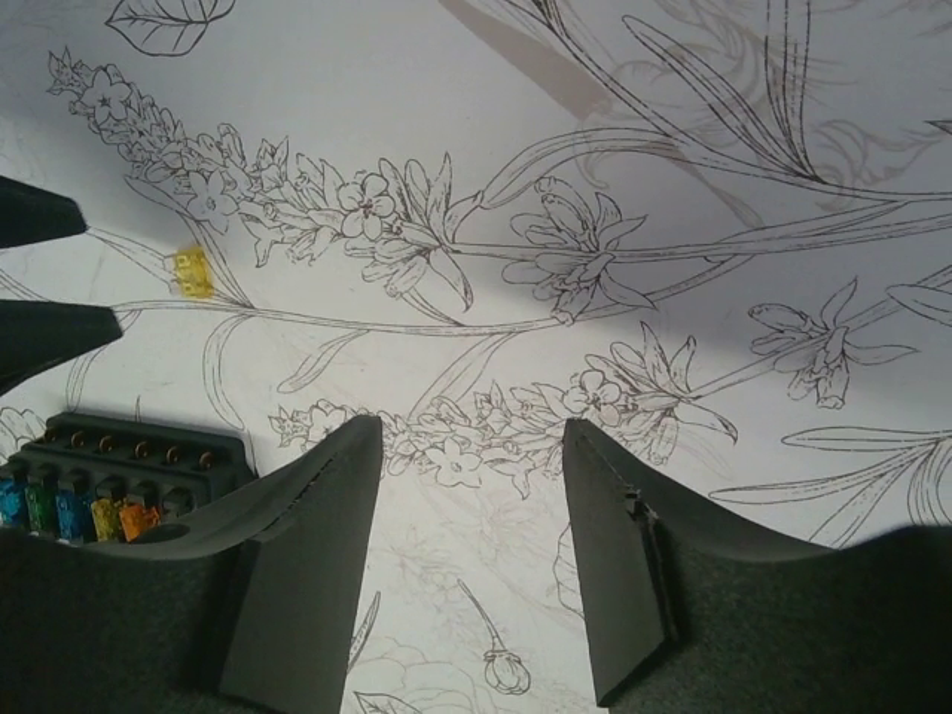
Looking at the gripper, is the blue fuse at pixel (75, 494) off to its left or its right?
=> left
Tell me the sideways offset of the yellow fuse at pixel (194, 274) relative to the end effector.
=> 10.4 centimetres to the left
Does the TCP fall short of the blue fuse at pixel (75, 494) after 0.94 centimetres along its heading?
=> yes
